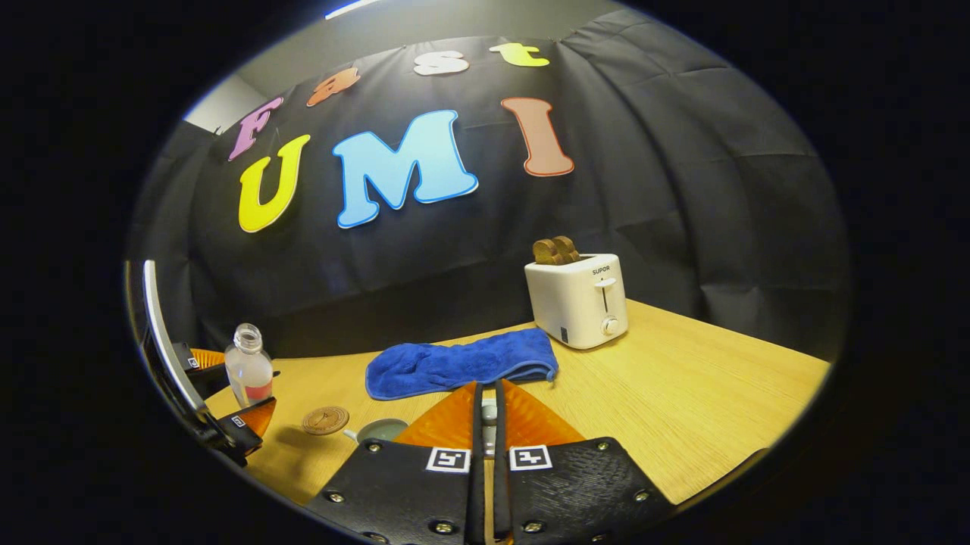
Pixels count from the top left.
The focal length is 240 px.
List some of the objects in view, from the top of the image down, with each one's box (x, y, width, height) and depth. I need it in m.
colorful letter cutout: [501, 98, 73, 78]; 0.583 m
colorful letter cutout: [333, 110, 145, 119]; 0.532 m
white toaster: [524, 254, 104, 95]; 0.348 m
blue towel: [365, 328, 193, 72]; 0.369 m
round wooden coaster: [302, 406, 47, 29]; 0.240 m

